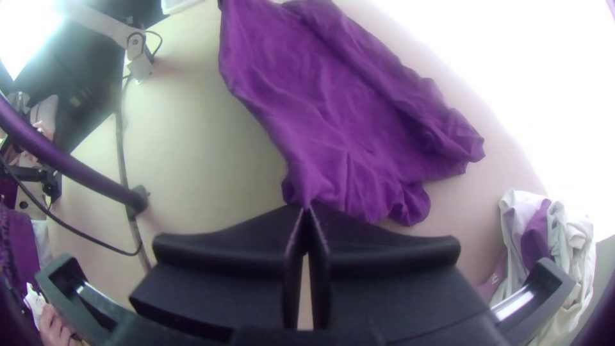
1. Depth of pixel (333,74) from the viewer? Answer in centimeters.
Relative to the camera, pixel (333,74) sits at a depth of 37.2 centimetres.
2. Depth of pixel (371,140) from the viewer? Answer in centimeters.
Relative to the camera, pixel (371,140) sits at a depth of 31.0 centimetres.
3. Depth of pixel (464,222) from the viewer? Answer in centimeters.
Relative to the camera, pixel (464,222) sits at a depth of 27.5 centimetres.
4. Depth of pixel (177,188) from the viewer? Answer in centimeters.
Relative to the camera, pixel (177,188) sits at a depth of 29.7 centimetres.
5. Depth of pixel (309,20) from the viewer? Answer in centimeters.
Relative to the camera, pixel (309,20) sits at a depth of 42.8 centimetres.
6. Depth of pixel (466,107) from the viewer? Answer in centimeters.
Relative to the camera, pixel (466,107) sits at a depth of 37.9 centimetres.
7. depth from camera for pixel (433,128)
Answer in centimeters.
The distance from the camera to pixel (433,128) is 28.1 centimetres.
